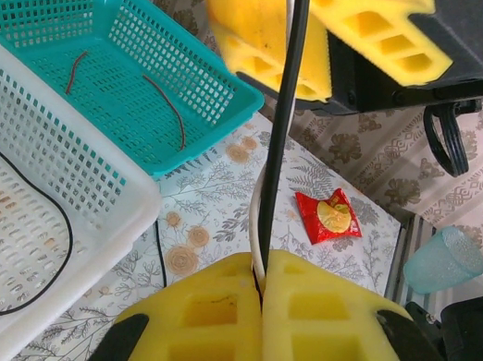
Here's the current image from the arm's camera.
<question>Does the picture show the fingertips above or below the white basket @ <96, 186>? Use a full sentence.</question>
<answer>In the picture, the fingertips are below the white basket @ <96, 186>.</answer>
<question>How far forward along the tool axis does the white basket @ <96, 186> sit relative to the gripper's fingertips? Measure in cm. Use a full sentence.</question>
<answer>The approach-axis offset between the TCP and the white basket @ <96, 186> is 23.8 centimetres.</answer>
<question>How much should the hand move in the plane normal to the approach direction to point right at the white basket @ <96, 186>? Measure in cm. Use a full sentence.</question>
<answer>The sideways and vertical offset from the gripper's axis to the white basket @ <96, 186> is 16.4 centimetres to the left and 13.0 centimetres down.</answer>
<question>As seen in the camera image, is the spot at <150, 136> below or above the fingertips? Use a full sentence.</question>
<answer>The spot at <150, 136> appears above the fingertips in the camera image.</answer>
